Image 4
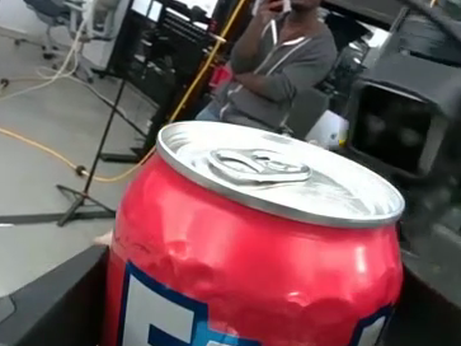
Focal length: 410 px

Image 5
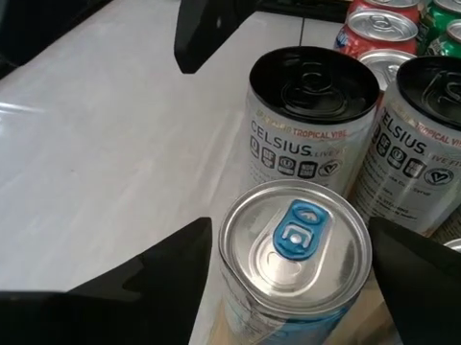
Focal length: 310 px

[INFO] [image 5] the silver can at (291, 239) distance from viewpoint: 0.09 meters
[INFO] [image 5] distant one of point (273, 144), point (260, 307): Point (273, 144)
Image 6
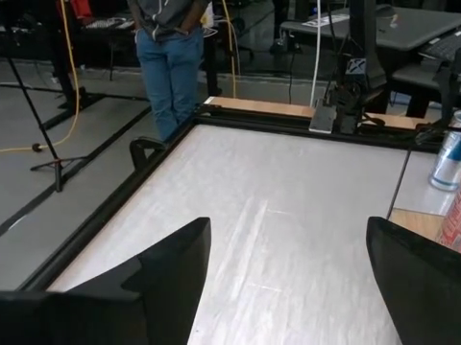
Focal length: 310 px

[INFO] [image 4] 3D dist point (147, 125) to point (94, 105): 0.52 meters
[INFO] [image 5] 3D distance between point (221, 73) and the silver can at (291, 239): 0.43 meters
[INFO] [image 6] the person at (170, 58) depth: 1.79 meters
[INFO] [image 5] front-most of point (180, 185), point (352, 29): Point (352, 29)
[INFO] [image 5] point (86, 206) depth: 0.34 meters
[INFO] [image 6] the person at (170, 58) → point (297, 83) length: 1.87 meters
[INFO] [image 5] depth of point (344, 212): 0.10 meters
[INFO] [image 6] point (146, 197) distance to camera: 0.57 meters
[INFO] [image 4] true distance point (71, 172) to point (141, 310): 2.55 meters
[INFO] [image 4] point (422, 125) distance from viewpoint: 0.21 meters
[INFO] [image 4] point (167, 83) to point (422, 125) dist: 2.32 meters
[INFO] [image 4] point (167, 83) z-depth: 2.43 meters
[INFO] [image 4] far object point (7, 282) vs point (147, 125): Point (147, 125)
